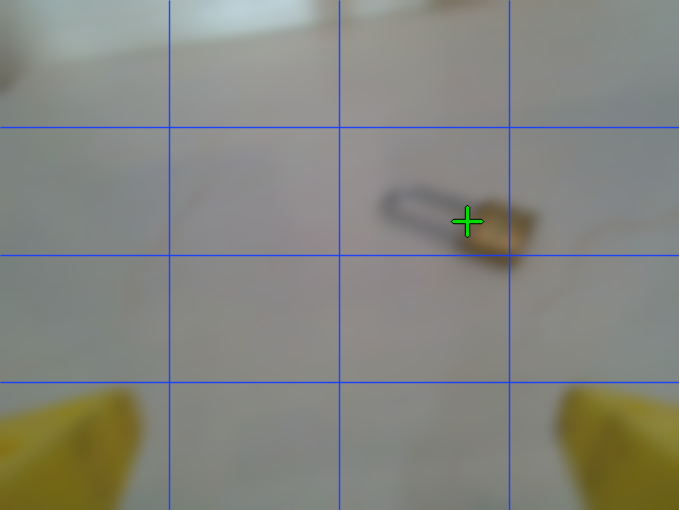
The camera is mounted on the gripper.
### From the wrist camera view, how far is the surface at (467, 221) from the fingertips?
around 144 millimeters

